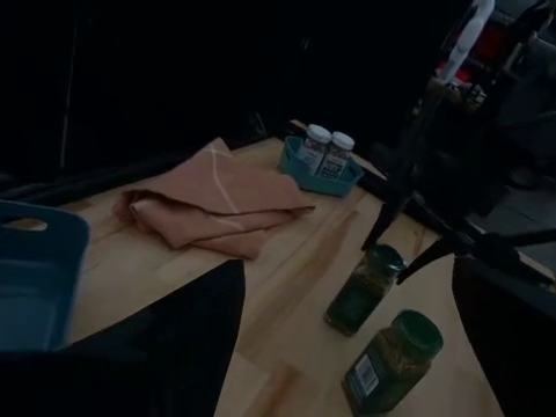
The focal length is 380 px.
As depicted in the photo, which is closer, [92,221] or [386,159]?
[386,159]

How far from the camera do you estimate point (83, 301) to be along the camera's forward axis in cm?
35.3

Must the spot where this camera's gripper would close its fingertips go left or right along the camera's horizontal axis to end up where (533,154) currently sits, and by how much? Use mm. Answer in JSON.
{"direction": "right", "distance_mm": 188}

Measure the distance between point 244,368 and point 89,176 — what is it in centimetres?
30.0

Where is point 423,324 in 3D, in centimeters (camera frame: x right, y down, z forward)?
(12.9, 10.3, 32.0)

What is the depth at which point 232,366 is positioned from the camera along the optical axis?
350mm

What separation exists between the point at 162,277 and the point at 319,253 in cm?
23.2

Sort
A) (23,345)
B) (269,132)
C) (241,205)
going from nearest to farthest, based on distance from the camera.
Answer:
(23,345) → (241,205) → (269,132)

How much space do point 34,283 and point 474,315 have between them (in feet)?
1.22

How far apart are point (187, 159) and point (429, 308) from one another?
0.43m

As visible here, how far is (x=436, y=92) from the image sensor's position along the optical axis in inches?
101.39

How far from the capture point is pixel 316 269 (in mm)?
518

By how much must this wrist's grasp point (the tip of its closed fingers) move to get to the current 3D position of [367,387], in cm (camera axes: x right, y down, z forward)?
(6.1, 14.4, 22.7)

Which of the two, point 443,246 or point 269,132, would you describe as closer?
point 443,246

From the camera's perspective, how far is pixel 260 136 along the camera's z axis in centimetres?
81.3

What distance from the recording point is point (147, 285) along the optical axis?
394mm

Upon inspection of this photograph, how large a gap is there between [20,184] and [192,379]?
1.98m

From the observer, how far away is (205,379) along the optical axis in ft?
0.27

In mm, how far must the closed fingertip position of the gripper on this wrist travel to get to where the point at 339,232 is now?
526

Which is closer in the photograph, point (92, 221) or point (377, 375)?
point (377, 375)

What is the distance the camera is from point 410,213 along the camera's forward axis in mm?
789

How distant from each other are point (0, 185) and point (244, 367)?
5.684ft

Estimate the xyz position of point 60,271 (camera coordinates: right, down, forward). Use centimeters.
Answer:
(-19.8, 5.8, 36.4)

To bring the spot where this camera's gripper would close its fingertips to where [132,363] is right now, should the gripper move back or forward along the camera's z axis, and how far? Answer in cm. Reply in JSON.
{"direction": "back", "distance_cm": 5.1}

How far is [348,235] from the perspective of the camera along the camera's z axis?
2.054ft

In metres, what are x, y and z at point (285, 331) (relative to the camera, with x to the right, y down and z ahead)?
(0.009, 0.134, 0.406)

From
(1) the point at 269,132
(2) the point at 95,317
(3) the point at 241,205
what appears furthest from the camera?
(1) the point at 269,132
